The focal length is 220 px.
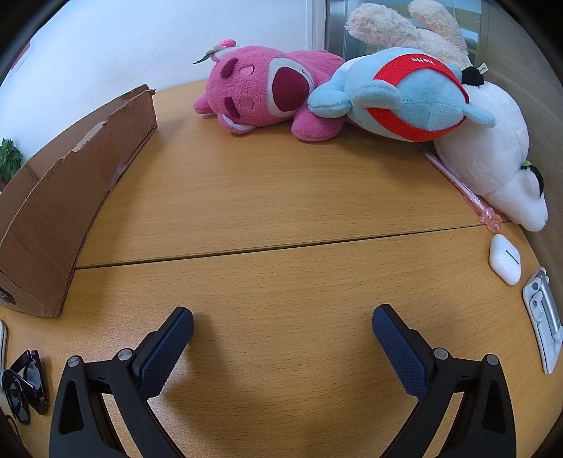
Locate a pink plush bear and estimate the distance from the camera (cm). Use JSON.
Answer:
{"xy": [267, 91], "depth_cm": 18.7}

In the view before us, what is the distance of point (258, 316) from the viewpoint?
0.369 feet

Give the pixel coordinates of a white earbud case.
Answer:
(505, 258)

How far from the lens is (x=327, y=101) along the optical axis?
0.17m

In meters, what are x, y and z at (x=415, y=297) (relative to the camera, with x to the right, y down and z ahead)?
(0.084, 0.034, 0.115)

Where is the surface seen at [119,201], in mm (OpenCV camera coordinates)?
(-167, -44, 174)

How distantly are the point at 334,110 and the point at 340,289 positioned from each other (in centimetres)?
16.0

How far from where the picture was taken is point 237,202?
0.17 metres

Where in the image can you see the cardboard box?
(63, 197)

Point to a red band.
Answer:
(398,68)

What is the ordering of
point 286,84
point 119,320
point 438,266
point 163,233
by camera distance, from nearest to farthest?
1. point 119,320
2. point 438,266
3. point 163,233
4. point 286,84

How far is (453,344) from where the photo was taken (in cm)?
9.3

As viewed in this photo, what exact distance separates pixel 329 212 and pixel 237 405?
5.47 inches

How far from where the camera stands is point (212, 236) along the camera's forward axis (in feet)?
0.48

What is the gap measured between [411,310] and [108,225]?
25.3cm

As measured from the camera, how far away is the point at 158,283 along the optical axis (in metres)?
0.12

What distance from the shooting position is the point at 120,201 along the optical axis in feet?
0.57

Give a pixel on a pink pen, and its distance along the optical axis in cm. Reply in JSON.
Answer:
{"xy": [457, 183], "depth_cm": 17.6}

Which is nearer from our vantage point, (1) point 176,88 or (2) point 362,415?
(2) point 362,415

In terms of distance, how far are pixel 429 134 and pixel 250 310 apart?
0.20 metres

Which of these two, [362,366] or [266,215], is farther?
[266,215]

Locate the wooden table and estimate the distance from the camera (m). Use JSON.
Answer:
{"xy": [282, 211], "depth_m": 0.158}

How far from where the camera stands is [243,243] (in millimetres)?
141
